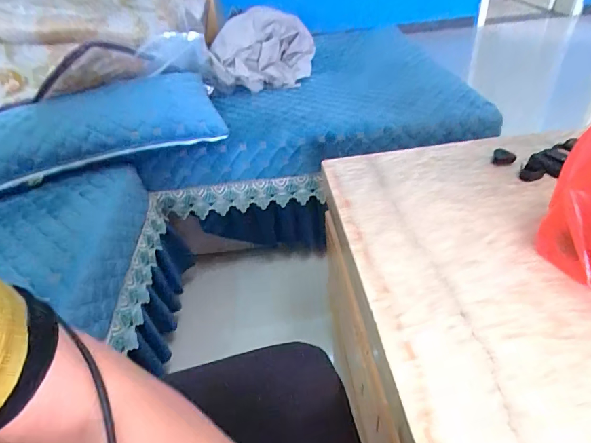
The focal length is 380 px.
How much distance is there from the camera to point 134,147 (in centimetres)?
84.7

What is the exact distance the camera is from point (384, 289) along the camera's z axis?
1.575 feet

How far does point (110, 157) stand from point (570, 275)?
0.873 metres

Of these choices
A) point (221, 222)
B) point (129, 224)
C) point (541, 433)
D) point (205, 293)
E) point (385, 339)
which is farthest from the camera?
point (205, 293)

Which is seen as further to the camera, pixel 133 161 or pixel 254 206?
pixel 254 206

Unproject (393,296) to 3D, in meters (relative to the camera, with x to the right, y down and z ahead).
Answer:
(0.124, 0.094, 0.471)

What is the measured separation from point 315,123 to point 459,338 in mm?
713

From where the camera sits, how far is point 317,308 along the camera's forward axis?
1227 mm

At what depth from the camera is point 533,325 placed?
416 mm

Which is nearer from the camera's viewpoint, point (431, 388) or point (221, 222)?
point (431, 388)

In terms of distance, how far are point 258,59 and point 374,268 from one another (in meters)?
0.904

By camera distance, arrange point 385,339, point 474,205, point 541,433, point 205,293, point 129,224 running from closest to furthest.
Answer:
point 541,433
point 385,339
point 474,205
point 129,224
point 205,293

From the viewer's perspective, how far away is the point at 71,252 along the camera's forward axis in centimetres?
71.5

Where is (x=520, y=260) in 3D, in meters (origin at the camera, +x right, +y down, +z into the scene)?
(0.304, 0.052, 0.500)

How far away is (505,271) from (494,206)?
14.6 cm

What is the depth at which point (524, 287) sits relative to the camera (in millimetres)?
463

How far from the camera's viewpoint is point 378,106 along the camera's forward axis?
1020 mm

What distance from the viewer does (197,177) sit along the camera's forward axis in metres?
0.993

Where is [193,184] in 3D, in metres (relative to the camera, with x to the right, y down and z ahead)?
(-0.264, -0.095, 1.002)

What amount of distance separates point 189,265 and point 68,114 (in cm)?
50.8

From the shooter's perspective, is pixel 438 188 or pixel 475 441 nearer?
pixel 475 441

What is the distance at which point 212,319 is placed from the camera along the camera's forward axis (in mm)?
1252

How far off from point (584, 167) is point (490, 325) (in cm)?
20.5
